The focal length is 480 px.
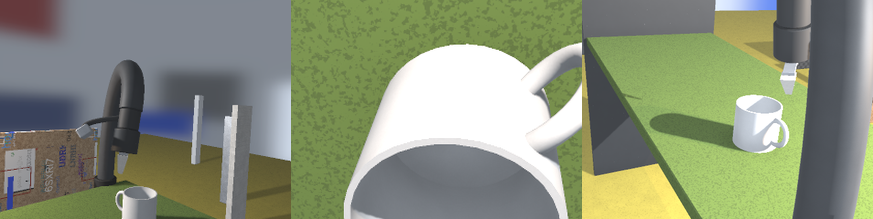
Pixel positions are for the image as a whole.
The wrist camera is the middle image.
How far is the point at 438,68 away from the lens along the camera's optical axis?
228 mm

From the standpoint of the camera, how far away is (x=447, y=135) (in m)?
0.177

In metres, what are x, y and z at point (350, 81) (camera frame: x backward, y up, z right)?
(-0.264, 0.016, -0.047)

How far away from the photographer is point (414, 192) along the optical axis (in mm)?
273

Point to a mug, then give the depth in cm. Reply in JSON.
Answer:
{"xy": [469, 193], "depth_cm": 28.3}

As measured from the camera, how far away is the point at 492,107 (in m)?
0.199

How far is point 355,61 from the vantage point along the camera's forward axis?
0.845ft

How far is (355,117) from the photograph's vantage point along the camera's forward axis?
0.904 ft

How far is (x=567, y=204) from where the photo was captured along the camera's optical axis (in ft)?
0.959

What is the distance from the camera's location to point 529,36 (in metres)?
0.243
